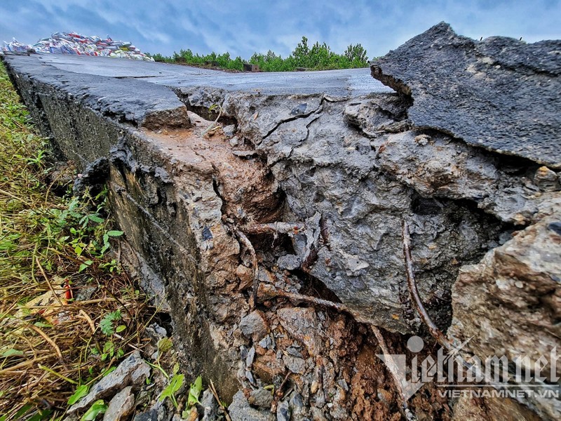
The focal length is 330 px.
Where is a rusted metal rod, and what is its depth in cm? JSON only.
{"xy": [416, 295], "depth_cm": 51.6}
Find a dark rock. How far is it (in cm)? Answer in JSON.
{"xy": [116, 382], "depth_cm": 74.2}
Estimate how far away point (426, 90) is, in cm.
55.3
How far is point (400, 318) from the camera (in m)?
0.560
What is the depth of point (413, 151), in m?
0.512
